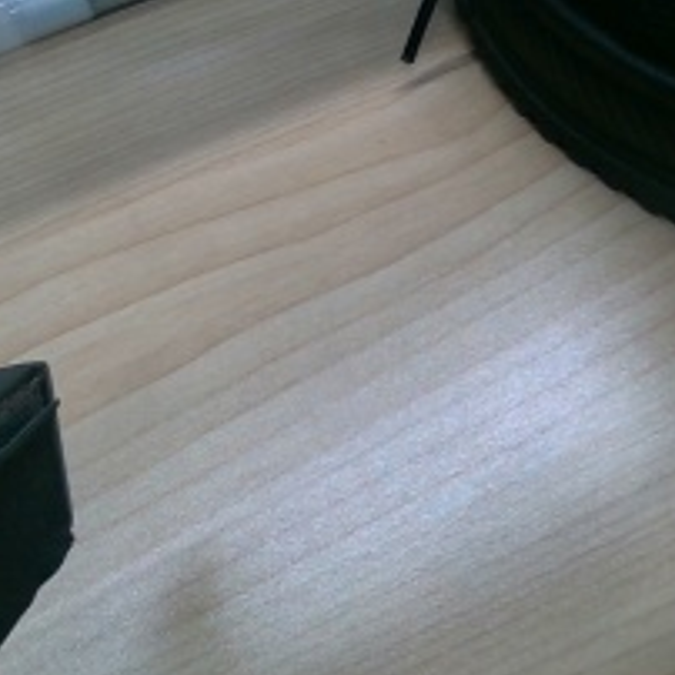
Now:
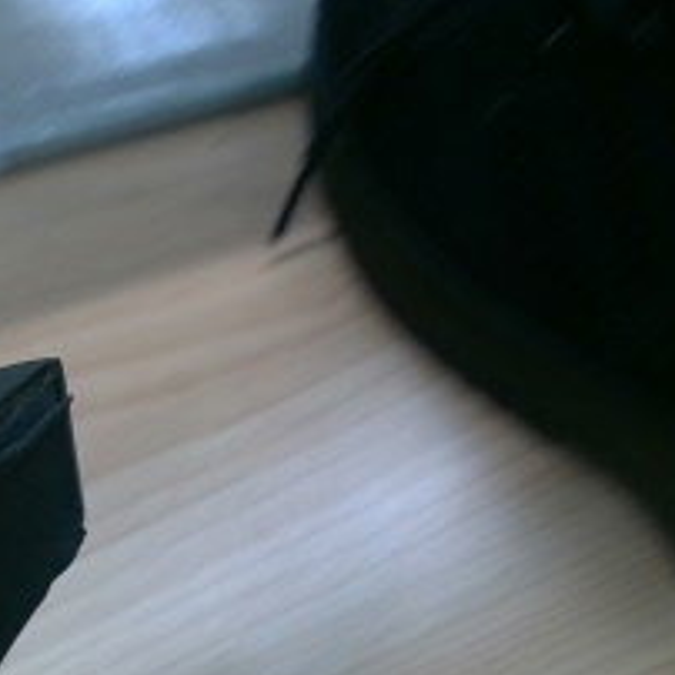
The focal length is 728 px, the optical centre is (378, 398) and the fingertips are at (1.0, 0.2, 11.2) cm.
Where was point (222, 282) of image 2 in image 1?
[352, 112]
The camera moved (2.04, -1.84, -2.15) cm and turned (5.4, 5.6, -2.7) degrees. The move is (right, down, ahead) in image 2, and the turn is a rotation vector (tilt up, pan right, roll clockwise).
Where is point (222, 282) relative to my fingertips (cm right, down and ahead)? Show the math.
Match in image 1: (352, 112)
Lens distortion: small
Without the rotation = (352, 112) rotated by (-5.4, -5.6, 2.7) degrees = (294, 184)
Shift in y = 184 - 282 = -98 px
Pixels from centre = 184 - 398 = -214 px
Depth = (focal length * move down - pixels from centre * move ahead) / shift = (728 * (-1.84) - (-214) * (-2.15)) / (-98) = (-1339.52 - 460.1) / (-98) = -1799.62 / (-98) = 18.4 cm
Right of the camera = (x - centre x) * depth / focal length = (222 - 378) * 18.4 / 728 = -3.9 cm
Down from the camera = (y - centre y) * depth / focal length = (282 - 398) * 18.4 / 728 = -2.9 cm
From the fingertips = (right, down, depth) - fingertips = (-3.9, -2.9, 18.4) - (1.0, 0.2, 11.2) = (-4.9, -3.1, 7.2) cm
Would the fingertips close on that exact spot? no
